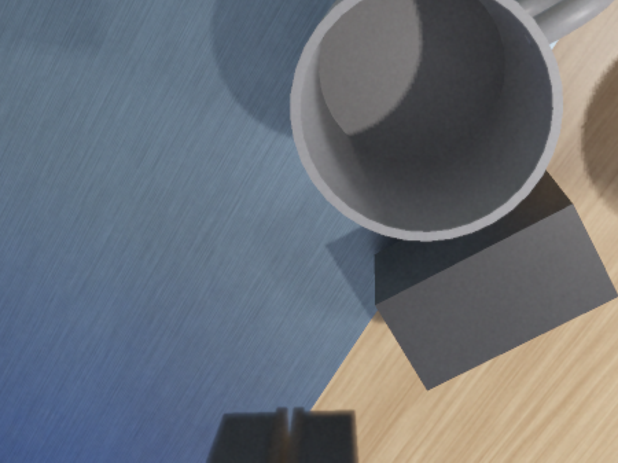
Report fingertip-to-block at pixel (490, 286) range. No need to be exact.
Estimated at 19 centimeters.

Distance of the mug at pixel (437, 95) from the lens? No need to be exact.
33 centimeters or so.

How far is pixel (429, 10) from where the fingertips are? No need to be exact.
About 23 centimeters.

What left-right and up-down translation of the end effector aligns it with the mug at pixel (437, 95), leaving depth alone? No need to be exact.
Just 4 centimeters to the right and 1 centimeter up.

You're trying to reach pixel (422, 315). Move left or right?
Hmm, right.

Compute the distance along the gripper's forward axis from the finger tips to pixel (422, 315). No need to be exact.
About 18 centimeters along the axis.

How far forward is pixel (4, 396), measured from the fingertips along where the gripper points? No need to be exact.
23 centimeters more.

